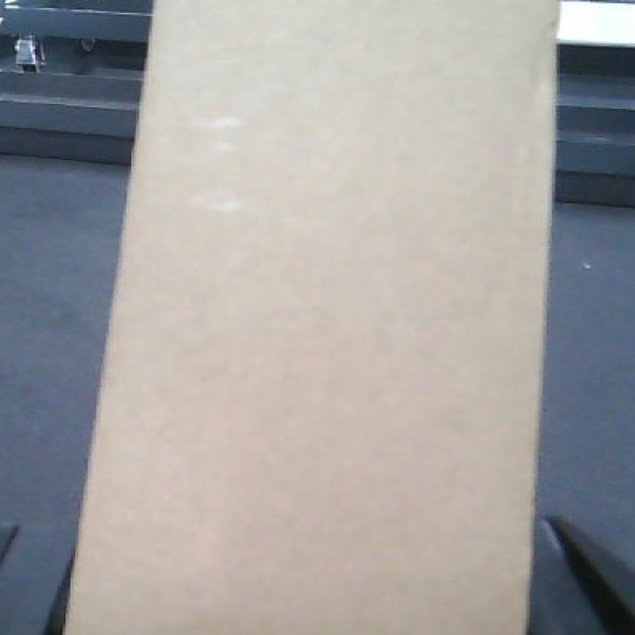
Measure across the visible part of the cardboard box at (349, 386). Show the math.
Physical span ≈ 4.6 cm
Edges: (104, 372), (540, 397)
Span in the image = √((540 − 104)² + (397 − 372)²) = 437 px
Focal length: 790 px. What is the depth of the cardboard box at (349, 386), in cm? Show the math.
Depth = focal length × physical span ÷ span in the image = 790 × 4.6 ÷ 437 = 8.3 cm
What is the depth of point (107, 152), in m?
1.116
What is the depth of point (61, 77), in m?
1.227
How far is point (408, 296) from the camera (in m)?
0.082
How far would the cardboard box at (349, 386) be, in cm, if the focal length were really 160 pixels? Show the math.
Depth = focal length × physical span ÷ span in the image = 160 × 4.6 ÷ 437 = 1.7 cm
